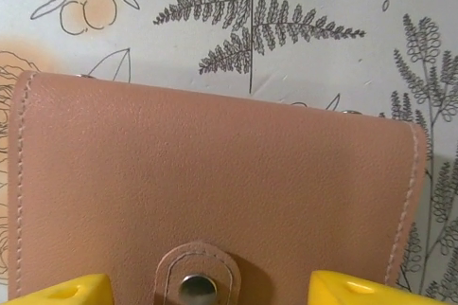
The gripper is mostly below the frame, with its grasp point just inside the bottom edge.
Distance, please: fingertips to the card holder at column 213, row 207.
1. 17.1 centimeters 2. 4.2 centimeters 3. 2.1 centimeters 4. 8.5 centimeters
3.
